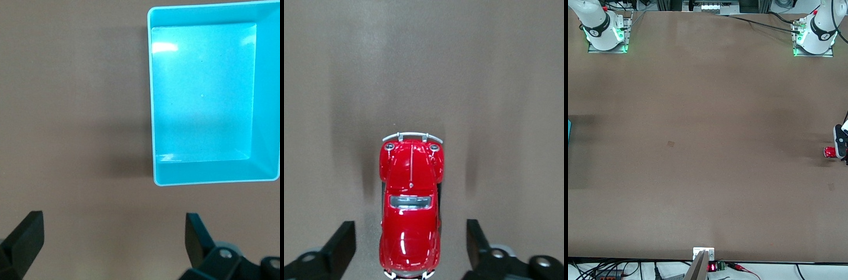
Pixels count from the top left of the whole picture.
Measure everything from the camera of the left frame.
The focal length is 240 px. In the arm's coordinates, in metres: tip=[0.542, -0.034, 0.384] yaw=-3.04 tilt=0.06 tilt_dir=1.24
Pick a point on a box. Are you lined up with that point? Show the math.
Box: at (272, 92)
Spot straight below the gripper: (130, 128)
Gap right in the image: about 0.272 m
Gap up in the image: about 0.079 m
Image right, in the arm's axes = (cos(yaw), sin(yaw)) = (cos(-3.04), sin(-3.04)) = (-0.995, -0.101)
Image up, in the arm's axes = (-sin(yaw), cos(yaw)) = (0.101, -0.995)
Move = gap right * image right + gap up * image up = 0.272 * (-0.995, -0.101) + 0.079 * (0.101, -0.995) = (-0.263, -0.106) m
Goal = tip + move = (0.542, -0.034) + (-0.263, -0.106) = (0.279, -0.140) m
Distance to move = sqrt((-0.263)^2 + (-0.106)^2) = 0.284 m
Lined up (within 0.02 m)? 0.284 >= 0.02, so no
